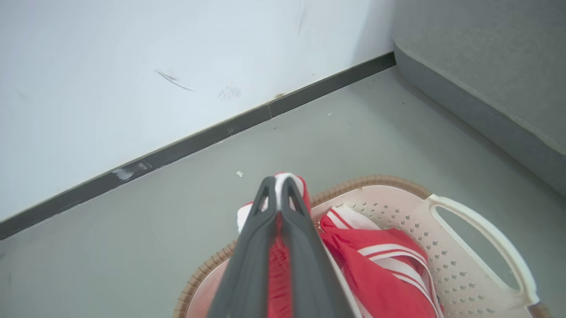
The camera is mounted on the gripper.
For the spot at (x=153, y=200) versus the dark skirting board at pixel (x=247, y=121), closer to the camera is the spot at (x=153, y=200).
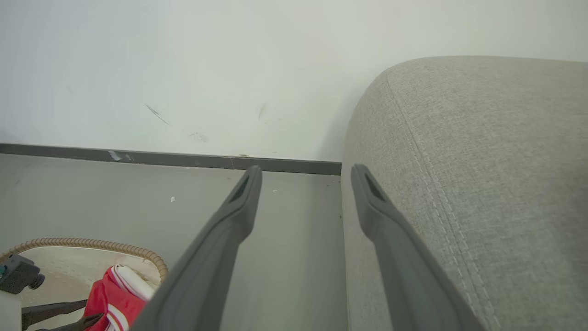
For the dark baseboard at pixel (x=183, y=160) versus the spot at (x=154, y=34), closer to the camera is the spot at (x=154, y=34).
